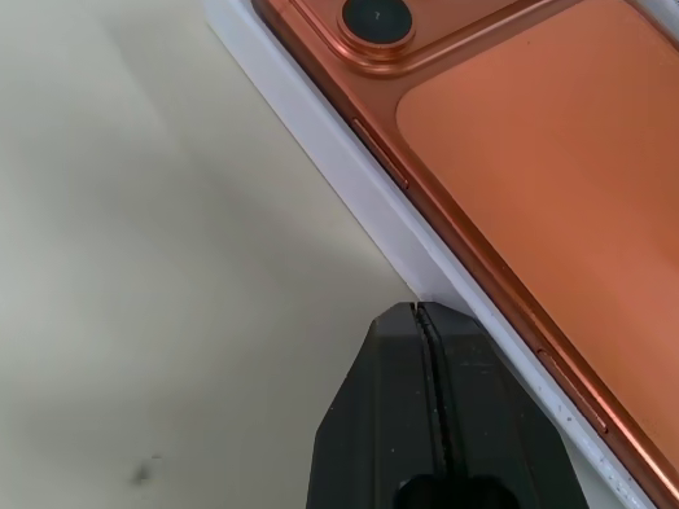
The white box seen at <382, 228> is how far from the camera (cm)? 9.8 centimetres
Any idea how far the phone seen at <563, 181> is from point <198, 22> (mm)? 90 millimetres
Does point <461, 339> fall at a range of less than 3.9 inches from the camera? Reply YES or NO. YES
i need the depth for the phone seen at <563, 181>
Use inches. 3.6 inches
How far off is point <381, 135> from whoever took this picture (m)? 0.091 metres
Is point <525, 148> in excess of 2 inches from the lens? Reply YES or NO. YES
